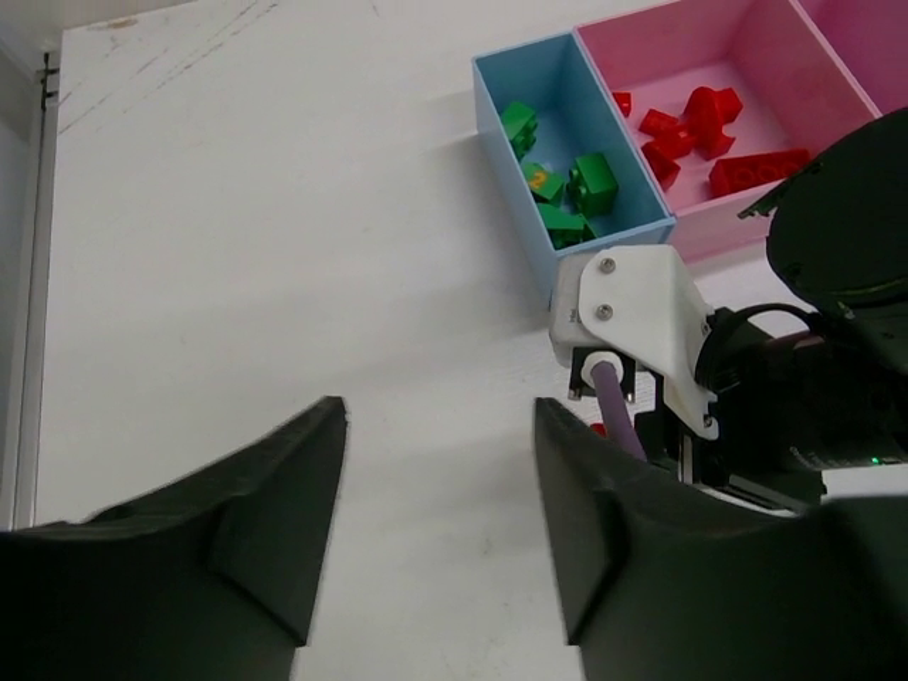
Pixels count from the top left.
Q: When adding a border on one side to centre the small red lego at (739, 173), which side is left without a border, left or right?
A: left
Q: Cutting the print down the middle and keeping only the right piece, would you still have most of the small red lego at (739, 173)?
A: yes
Q: In a sideways sweep starting at the far right edge of the camera view, does the gripper line up with the green lego at (590, 185) before or after its current spot?
A: before
